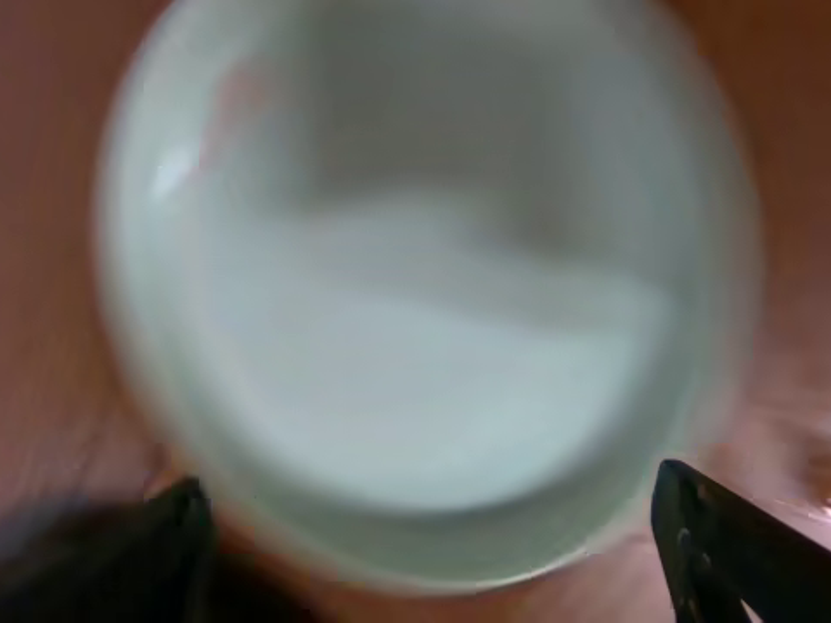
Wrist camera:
The Euclidean distance from the gripper fingertips to the blurred mint plate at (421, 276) is 3.6 inches.
